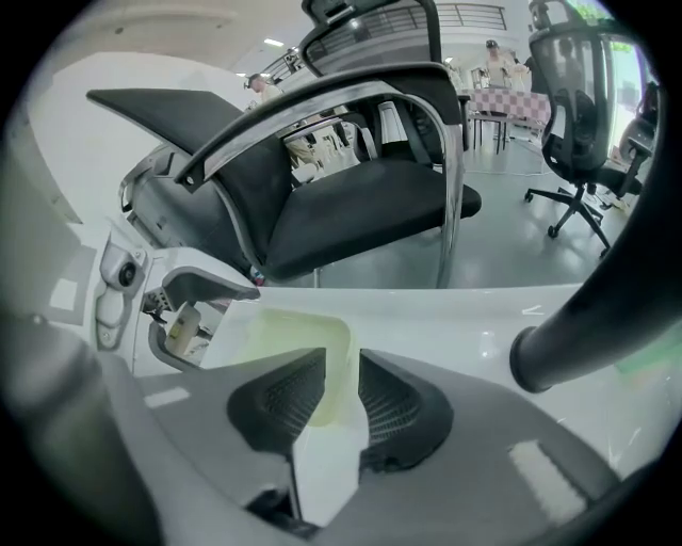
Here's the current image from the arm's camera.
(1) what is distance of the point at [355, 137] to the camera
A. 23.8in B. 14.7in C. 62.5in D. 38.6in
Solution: A
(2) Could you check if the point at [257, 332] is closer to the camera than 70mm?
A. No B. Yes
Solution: A
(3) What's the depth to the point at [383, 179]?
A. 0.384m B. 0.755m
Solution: A
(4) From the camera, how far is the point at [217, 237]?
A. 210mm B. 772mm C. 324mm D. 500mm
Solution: B
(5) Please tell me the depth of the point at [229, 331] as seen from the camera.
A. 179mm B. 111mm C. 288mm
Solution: A
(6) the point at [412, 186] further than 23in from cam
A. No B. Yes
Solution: A
